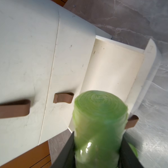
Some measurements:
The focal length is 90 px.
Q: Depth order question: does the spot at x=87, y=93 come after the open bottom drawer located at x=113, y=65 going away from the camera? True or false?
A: false
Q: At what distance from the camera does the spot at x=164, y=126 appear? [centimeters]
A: 16.8cm
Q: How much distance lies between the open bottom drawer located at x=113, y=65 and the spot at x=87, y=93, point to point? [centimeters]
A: 17.3cm
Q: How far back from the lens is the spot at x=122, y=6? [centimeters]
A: 21.0cm
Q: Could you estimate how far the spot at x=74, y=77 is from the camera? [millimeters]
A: 190mm
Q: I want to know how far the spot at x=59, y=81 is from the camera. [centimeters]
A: 17.2cm
